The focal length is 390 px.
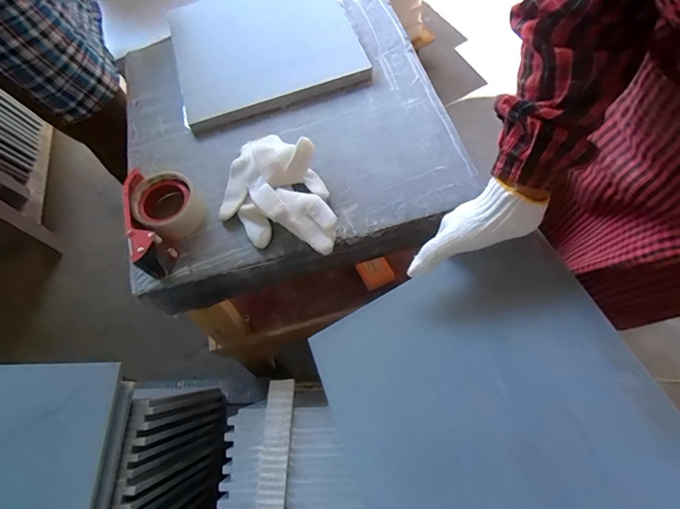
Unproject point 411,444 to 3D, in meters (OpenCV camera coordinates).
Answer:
(0.077, 0.205, 0.421)

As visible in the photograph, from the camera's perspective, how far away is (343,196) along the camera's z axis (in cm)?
54.8

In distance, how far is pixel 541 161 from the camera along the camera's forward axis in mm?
338

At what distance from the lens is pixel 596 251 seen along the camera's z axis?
55.0 centimetres

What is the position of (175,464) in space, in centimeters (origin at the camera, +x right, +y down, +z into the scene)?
(-28.3, 36.0, 67.2)

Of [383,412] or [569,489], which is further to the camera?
[383,412]

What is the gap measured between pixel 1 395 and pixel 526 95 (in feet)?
2.63

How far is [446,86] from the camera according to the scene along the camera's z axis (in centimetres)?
139.6

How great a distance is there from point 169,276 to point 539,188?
453 mm

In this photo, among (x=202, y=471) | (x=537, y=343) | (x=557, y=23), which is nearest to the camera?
(x=557, y=23)

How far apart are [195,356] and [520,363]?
95.8cm

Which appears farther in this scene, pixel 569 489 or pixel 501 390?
pixel 501 390

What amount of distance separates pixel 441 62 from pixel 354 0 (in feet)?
2.57

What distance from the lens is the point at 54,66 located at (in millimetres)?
722

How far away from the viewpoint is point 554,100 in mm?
313

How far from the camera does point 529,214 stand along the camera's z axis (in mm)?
366

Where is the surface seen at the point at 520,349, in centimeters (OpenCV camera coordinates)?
(18.8, 9.9, 40.8)

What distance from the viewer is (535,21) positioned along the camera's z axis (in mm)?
303

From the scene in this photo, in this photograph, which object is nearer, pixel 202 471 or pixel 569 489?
pixel 569 489

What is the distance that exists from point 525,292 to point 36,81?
895 millimetres

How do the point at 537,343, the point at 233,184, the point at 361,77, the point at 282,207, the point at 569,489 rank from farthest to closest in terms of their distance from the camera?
1. the point at 361,77
2. the point at 233,184
3. the point at 282,207
4. the point at 537,343
5. the point at 569,489

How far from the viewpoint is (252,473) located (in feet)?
1.79

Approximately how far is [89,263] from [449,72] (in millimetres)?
1371
